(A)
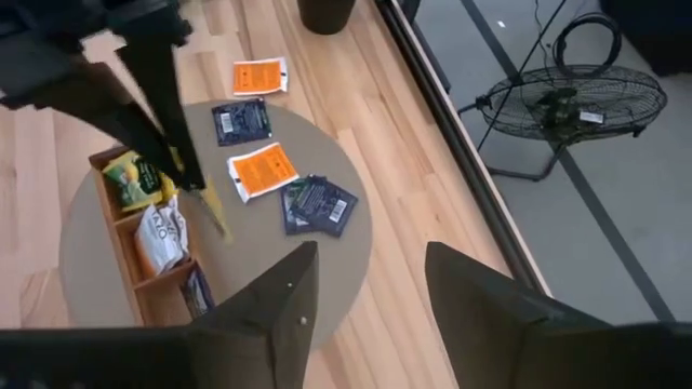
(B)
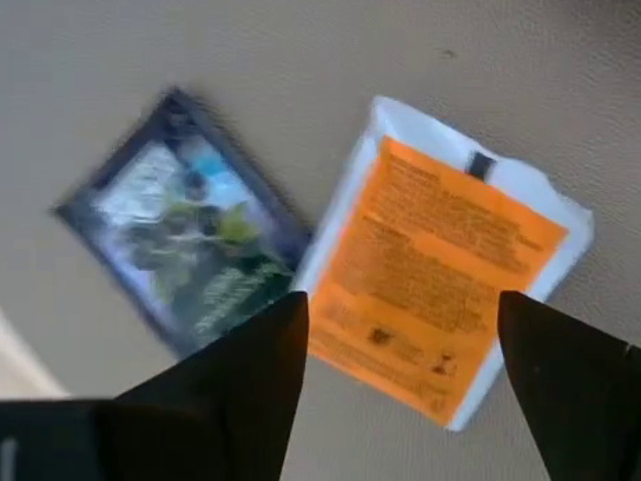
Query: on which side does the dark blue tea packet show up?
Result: Left
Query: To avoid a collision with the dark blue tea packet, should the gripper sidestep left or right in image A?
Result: Right
